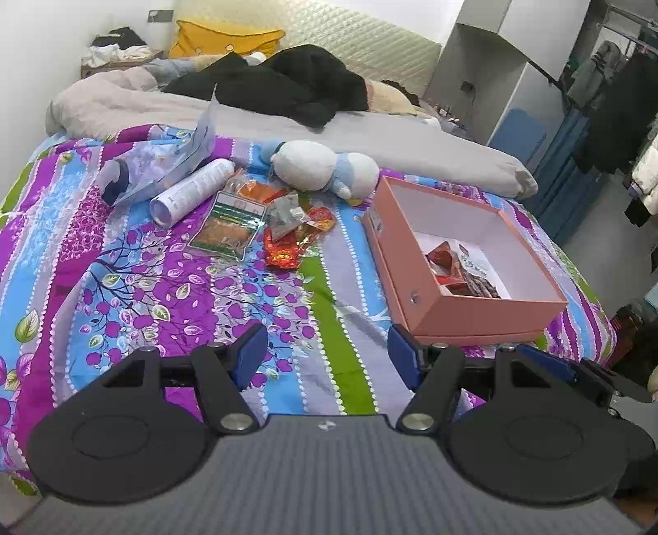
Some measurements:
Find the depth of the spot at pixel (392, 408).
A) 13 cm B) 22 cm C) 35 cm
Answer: C
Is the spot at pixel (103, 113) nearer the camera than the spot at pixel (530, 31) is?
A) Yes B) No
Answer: A
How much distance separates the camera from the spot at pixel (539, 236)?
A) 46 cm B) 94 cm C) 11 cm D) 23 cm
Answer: B
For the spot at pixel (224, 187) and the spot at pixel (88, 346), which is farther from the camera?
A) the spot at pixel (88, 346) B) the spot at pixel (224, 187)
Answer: B
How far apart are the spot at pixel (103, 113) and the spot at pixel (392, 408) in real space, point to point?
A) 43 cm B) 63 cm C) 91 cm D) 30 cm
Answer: C
